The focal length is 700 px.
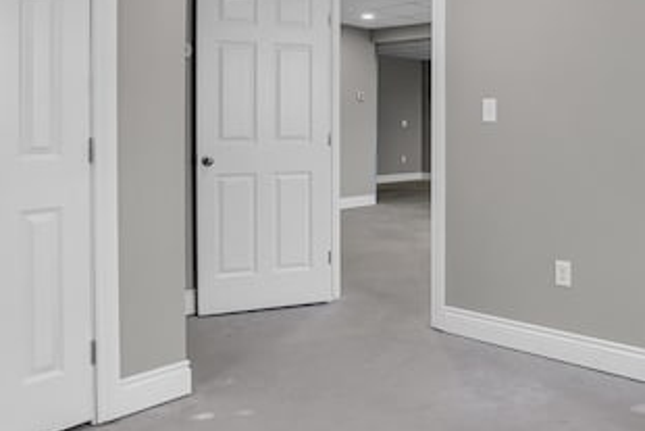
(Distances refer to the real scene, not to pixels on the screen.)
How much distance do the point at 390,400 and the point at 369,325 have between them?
1.12m

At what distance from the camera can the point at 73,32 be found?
8.57 ft

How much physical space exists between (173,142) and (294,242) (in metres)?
1.64

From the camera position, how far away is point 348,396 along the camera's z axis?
3.06m

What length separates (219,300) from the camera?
4362 mm

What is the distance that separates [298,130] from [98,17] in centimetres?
193

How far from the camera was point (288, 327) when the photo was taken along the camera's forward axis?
13.4ft

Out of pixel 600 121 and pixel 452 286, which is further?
pixel 452 286

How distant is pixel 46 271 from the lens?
263 centimetres

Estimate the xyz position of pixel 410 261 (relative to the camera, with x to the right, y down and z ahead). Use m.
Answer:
(0.78, 0.39, 6.06)

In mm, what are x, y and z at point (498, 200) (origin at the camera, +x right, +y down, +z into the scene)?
(953, -80, 3705)

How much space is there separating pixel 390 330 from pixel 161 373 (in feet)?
4.85

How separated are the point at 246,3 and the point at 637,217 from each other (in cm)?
257

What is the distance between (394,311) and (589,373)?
1411mm

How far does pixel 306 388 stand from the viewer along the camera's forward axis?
3160 mm

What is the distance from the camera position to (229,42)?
4226 mm

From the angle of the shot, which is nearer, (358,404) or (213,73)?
(358,404)

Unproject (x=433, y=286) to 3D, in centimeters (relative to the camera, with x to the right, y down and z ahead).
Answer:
(65, 41, 404)

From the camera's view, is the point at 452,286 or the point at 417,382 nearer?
the point at 417,382

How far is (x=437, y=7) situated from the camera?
3.87m

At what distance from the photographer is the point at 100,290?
278 cm

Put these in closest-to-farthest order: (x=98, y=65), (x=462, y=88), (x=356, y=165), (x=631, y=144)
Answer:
(x=98, y=65) < (x=631, y=144) < (x=462, y=88) < (x=356, y=165)

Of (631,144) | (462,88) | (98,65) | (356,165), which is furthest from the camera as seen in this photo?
(356,165)
